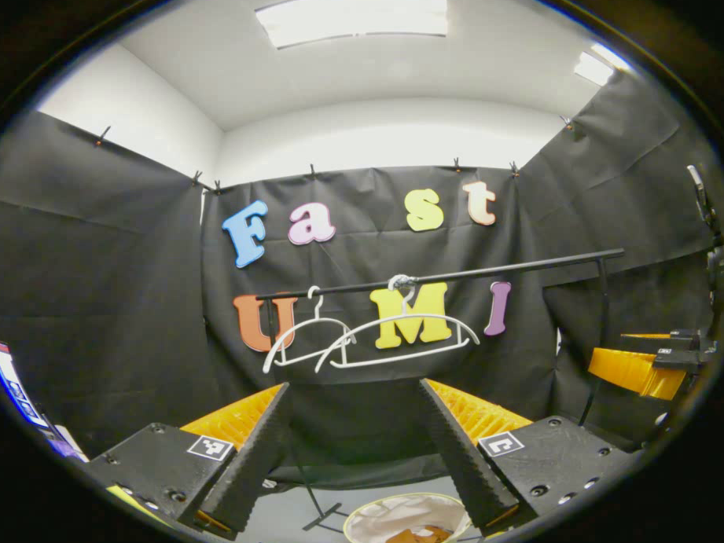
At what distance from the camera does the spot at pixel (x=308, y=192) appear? 43.7 inches.
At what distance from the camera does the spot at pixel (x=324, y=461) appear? 33.3 inches.
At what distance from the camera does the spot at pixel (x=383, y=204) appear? 42.6 inches.
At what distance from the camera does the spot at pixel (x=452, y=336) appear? 37.9 inches.
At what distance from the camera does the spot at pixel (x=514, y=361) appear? 35.7 inches.
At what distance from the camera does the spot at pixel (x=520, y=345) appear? 36.0 inches.
